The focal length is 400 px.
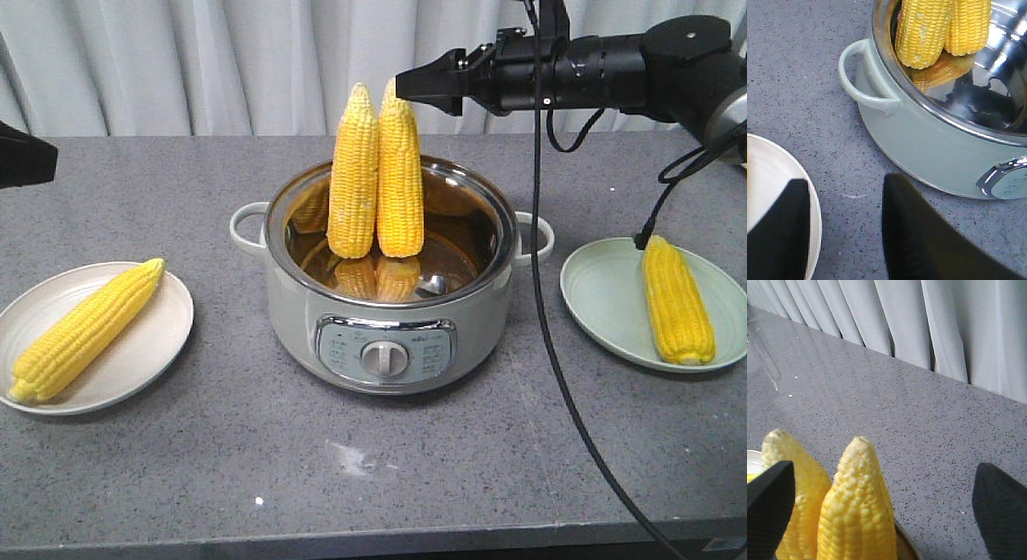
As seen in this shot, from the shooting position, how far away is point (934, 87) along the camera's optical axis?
0.446 meters

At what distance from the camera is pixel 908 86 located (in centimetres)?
32.4

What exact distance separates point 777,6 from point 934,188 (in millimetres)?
316

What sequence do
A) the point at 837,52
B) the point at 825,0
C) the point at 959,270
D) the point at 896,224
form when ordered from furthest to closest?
1. the point at 825,0
2. the point at 837,52
3. the point at 896,224
4. the point at 959,270

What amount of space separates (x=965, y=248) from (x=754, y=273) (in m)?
0.040

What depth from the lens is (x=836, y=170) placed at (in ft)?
1.374

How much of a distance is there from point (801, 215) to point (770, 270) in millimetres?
25

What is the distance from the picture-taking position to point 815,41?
49.5 centimetres

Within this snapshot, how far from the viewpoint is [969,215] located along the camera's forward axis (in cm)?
42.4

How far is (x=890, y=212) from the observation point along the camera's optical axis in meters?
0.105

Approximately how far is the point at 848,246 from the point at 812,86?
18.8 centimetres

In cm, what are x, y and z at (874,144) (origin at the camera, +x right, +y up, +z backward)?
(-1.4, -0.6, -44.2)

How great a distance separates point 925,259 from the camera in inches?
3.04

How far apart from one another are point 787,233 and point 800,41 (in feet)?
1.450

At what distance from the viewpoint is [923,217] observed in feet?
0.305

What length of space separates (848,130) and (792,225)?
14.10 inches

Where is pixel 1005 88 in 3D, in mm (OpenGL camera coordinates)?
(134, 59, -465)

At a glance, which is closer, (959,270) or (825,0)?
(959,270)

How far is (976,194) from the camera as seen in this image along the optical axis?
38.3cm

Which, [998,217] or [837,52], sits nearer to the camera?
[998,217]

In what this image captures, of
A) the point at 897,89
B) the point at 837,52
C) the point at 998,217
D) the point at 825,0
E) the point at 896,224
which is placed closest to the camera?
the point at 896,224

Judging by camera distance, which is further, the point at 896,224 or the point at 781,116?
the point at 781,116

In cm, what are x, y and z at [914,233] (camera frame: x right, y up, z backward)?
(0.6, -2.0, -8.7)
